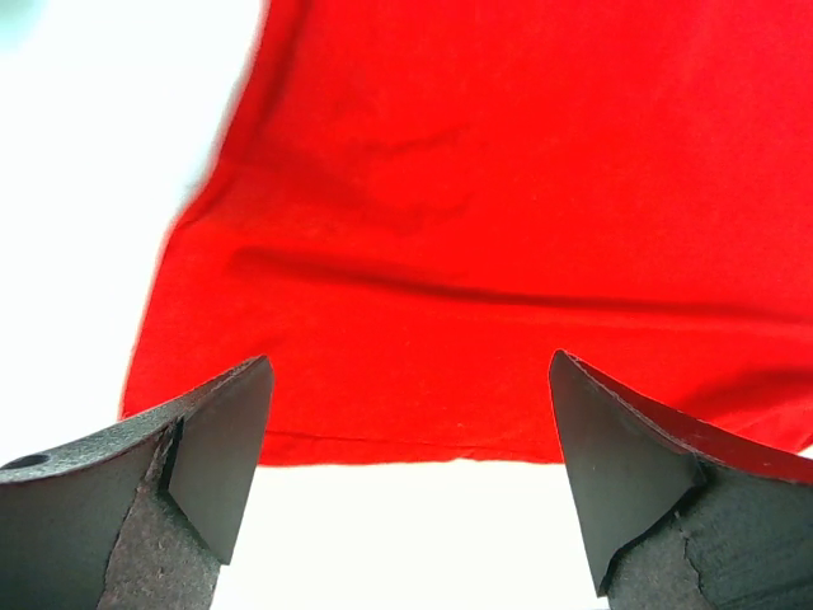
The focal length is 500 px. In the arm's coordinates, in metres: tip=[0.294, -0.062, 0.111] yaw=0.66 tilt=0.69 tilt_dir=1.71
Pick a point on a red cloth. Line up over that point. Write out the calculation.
Red cloth: pixel (459, 189)
Where the gripper would land: (331, 289)
Error right in the picture ≈ 0.068 m
Error up in the picture ≈ 0.045 m
Picture right, in the arm's axes = (cos(yaw), sin(yaw)) = (cos(0.66), sin(0.66)) = (0.790, 0.613)
Picture up, in the arm's axes = (-sin(yaw), cos(yaw)) = (-0.613, 0.790)
Move = error right * picture right + error up * picture up = 0.068 * (0.790, 0.613) + 0.045 * (-0.613, 0.790) = (0.026, 0.077) m
New position = tip + move = (0.294, -0.062) + (0.026, 0.077) = (0.320, 0.015) m
Length of the move = sqrt(0.026^2 + 0.077^2) = 0.081 m
Lined up before the move (within 0.02 m)? 0.081 >= 0.02, so no
